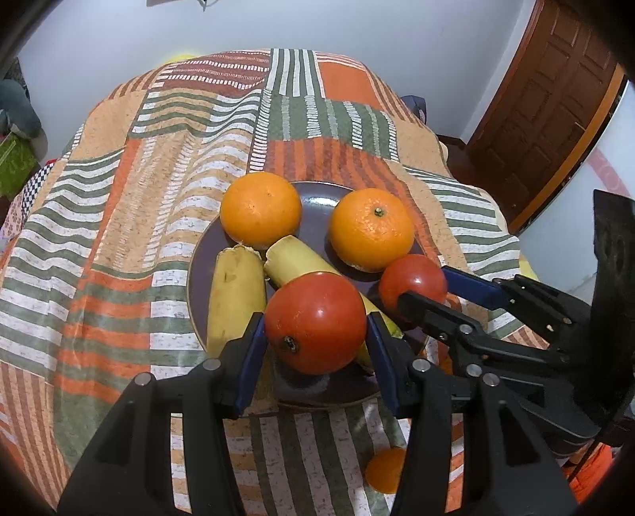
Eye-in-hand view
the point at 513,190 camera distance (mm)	1408
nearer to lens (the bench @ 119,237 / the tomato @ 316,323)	tomato
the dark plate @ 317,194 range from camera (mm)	227
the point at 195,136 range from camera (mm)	260
